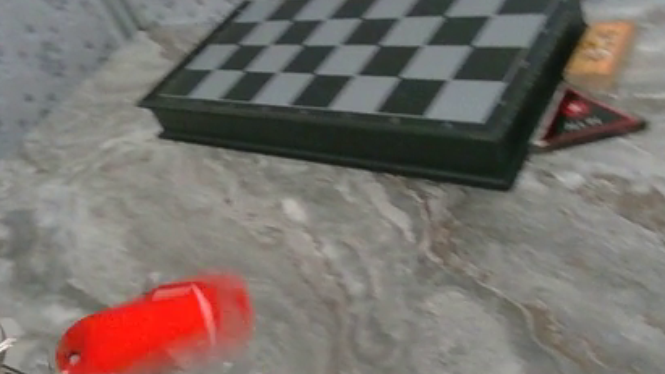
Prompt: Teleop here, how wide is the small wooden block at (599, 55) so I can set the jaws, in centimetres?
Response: Approximately 3.3 cm.

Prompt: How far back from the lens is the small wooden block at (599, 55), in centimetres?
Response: Approximately 43.6 cm.

